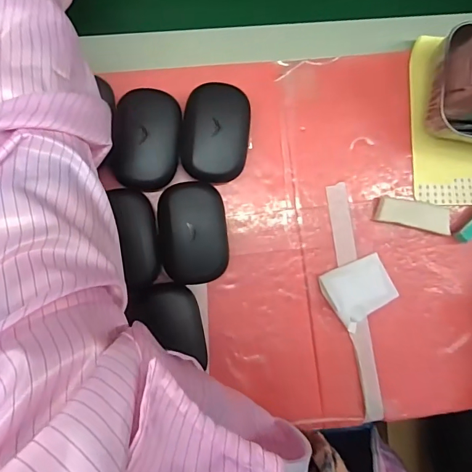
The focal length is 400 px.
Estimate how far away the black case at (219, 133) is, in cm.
36.0
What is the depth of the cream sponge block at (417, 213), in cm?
38.2
